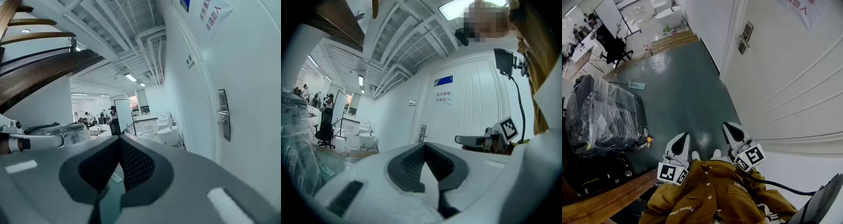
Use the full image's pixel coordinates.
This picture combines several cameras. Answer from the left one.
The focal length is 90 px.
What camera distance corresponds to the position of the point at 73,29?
741mm

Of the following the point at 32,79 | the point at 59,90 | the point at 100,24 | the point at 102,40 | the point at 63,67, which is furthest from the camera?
the point at 59,90

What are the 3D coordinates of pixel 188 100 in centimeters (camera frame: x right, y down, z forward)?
(75.8, -16.3, 147.1)

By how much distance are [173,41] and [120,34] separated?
885 millimetres

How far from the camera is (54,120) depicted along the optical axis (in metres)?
1.71

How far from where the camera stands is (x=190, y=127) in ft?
5.38

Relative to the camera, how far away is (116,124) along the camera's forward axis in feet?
8.85

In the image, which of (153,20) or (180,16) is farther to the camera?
(153,20)

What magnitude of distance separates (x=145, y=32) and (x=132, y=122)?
263.6 cm

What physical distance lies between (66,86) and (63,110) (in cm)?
64.9

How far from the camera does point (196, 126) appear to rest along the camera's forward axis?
131.0cm

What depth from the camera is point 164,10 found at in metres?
0.80

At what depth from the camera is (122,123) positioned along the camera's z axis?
8.222 ft

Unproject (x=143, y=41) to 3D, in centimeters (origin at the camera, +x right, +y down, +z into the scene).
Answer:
(11.9, -130.4, 148.5)

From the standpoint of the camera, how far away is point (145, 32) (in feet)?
3.82

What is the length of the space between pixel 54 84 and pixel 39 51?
3.194ft

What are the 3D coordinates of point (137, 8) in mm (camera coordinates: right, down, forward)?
(50, -1538, 909)

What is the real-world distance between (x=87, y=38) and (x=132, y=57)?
1.07 m

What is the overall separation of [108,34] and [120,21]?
364mm

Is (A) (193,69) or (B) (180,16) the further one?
(A) (193,69)

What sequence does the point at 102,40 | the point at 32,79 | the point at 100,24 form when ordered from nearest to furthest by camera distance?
the point at 32,79 → the point at 100,24 → the point at 102,40

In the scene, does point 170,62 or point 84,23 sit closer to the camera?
point 84,23

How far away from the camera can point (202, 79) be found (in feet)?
2.34
